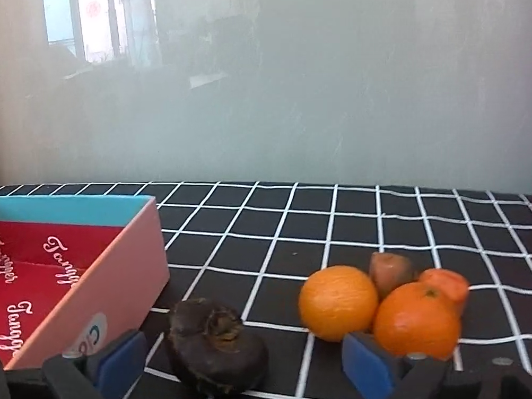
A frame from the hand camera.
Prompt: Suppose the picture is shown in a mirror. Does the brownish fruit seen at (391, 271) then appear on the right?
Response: no

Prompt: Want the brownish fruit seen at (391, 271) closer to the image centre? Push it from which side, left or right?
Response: right

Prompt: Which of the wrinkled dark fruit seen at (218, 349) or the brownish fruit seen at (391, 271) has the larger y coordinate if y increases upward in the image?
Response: the brownish fruit

